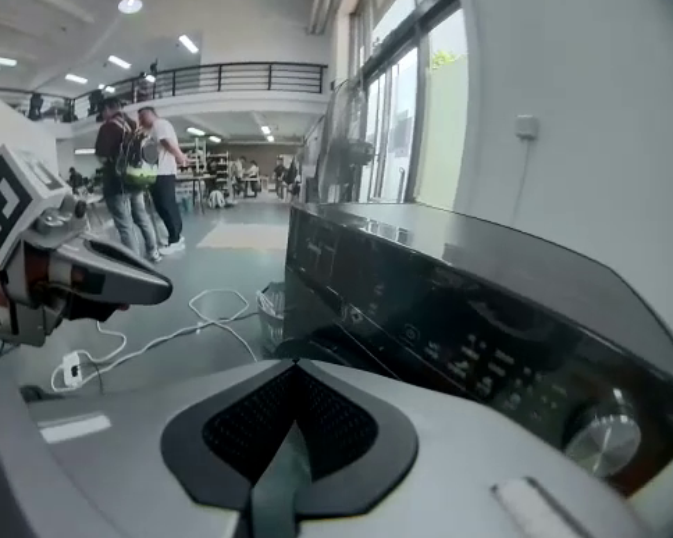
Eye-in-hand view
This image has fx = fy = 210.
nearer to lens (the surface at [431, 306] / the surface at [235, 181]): surface at [431, 306]
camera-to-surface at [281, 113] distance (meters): 3.83
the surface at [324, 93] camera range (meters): 3.77
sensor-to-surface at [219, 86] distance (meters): 3.24
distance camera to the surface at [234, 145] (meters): 4.01
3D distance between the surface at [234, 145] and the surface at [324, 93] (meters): 2.37
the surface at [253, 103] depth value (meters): 3.55
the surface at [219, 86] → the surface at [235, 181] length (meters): 2.27
